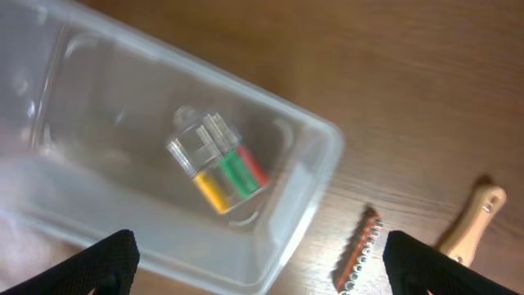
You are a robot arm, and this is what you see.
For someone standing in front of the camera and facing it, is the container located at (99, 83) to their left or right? right
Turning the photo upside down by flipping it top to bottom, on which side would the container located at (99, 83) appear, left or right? left
